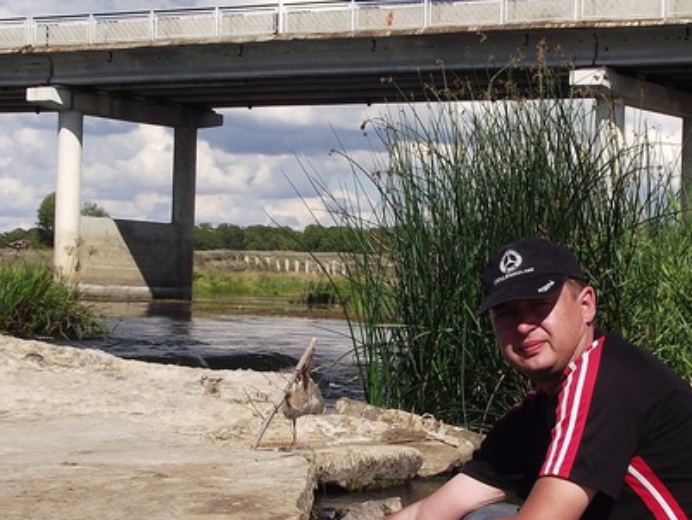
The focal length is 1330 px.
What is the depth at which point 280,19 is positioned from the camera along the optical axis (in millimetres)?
27187

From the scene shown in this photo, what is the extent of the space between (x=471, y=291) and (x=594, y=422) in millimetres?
4086

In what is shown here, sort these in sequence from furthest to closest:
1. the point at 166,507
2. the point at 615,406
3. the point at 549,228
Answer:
the point at 549,228, the point at 166,507, the point at 615,406

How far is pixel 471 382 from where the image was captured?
6.89 m

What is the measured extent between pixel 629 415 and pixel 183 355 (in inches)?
480

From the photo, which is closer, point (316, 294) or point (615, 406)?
point (615, 406)

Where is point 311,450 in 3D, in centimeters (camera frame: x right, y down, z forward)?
(-16, 88, 618)

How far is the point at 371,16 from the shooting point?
84.9ft

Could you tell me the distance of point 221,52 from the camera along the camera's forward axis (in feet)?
94.0

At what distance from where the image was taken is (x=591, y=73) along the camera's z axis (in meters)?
23.8

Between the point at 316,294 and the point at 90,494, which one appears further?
the point at 316,294

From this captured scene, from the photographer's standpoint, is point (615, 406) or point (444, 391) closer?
point (615, 406)

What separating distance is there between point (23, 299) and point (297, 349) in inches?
127

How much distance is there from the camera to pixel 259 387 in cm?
765

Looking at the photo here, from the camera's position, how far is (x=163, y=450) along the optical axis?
19.5 ft

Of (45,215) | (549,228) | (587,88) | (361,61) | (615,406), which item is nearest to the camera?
(615,406)

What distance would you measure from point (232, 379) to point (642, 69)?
18867 millimetres

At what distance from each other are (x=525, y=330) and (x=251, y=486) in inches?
101

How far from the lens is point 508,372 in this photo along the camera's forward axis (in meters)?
6.72

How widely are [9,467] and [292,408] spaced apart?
193 centimetres

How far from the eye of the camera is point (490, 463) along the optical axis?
2935 millimetres

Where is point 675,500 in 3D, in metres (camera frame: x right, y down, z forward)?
(0.64, 0.46, 2.52)

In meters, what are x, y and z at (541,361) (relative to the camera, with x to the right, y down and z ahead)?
(0.40, 0.21, 2.69)
